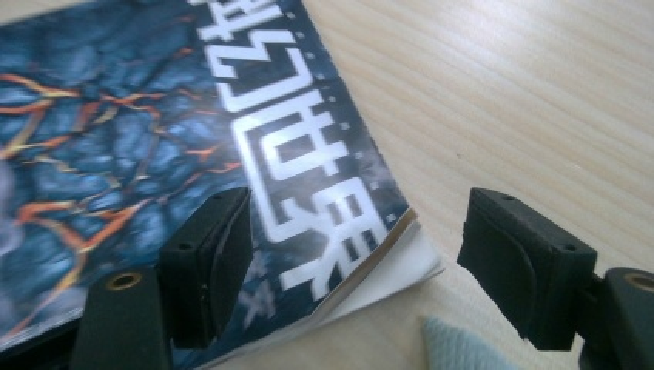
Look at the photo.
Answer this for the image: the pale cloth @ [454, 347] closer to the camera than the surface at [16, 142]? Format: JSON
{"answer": true}
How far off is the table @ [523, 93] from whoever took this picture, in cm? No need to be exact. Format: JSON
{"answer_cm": 16}
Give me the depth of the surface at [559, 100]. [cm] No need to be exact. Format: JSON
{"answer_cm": 16}
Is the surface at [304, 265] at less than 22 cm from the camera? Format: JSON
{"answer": true}
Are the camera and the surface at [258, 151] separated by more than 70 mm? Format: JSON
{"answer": true}
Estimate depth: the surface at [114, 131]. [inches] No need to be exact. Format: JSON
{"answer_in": 6}
